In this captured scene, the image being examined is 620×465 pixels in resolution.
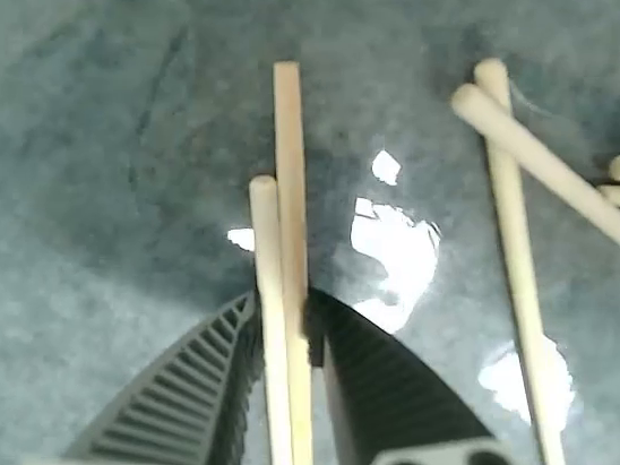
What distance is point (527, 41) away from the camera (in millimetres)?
92

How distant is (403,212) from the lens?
10.5 centimetres

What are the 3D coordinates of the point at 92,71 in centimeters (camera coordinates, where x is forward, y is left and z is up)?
(8.2, 3.5, 2.6)

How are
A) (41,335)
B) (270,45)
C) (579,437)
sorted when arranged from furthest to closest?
(579,437), (41,335), (270,45)

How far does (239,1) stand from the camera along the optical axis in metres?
0.08

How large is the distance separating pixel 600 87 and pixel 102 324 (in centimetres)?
11.0

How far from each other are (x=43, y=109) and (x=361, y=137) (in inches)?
2.15

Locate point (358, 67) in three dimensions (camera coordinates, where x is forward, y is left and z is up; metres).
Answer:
(0.089, -0.008, 0.029)

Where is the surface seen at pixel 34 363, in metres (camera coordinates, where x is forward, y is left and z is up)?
(0.108, 0.058, -0.028)

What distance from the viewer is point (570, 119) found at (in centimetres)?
10.1

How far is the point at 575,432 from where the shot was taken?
15.5 cm

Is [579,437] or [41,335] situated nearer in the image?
[41,335]

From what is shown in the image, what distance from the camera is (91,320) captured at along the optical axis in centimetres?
10.6

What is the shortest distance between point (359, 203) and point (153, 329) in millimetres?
51

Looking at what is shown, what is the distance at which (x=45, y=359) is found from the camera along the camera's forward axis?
10.8cm

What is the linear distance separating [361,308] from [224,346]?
32 millimetres

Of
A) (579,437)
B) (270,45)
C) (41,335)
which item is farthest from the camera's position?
(579,437)

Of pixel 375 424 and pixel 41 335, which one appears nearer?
pixel 375 424

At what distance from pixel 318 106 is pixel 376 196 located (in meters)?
0.02

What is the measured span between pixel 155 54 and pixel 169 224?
3.1 centimetres

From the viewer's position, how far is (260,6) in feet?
0.27

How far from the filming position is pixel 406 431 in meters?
0.08
